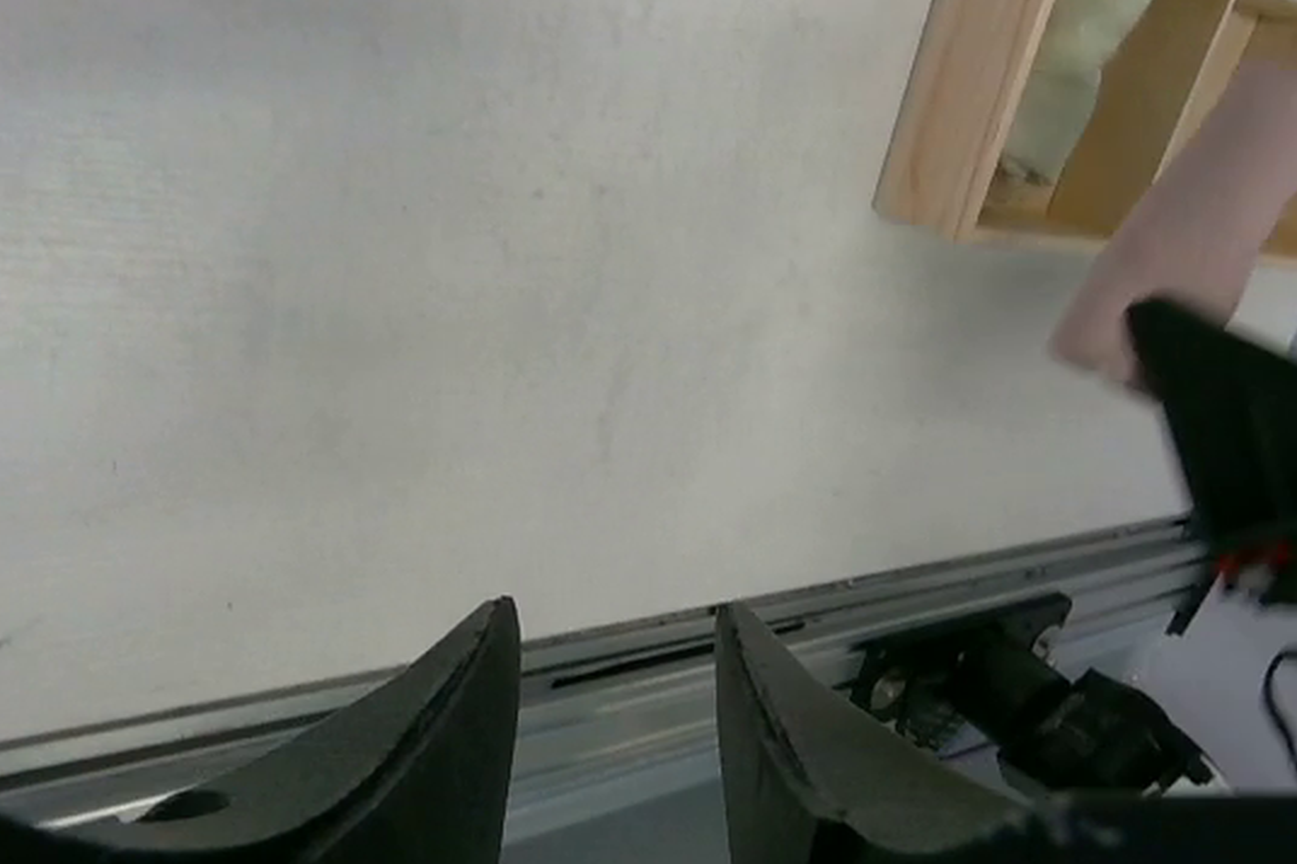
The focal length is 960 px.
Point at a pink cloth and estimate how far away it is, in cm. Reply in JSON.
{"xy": [1198, 228], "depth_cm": 29.2}
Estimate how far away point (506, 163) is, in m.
0.31
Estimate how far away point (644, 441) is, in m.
0.40
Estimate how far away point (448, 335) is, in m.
0.33
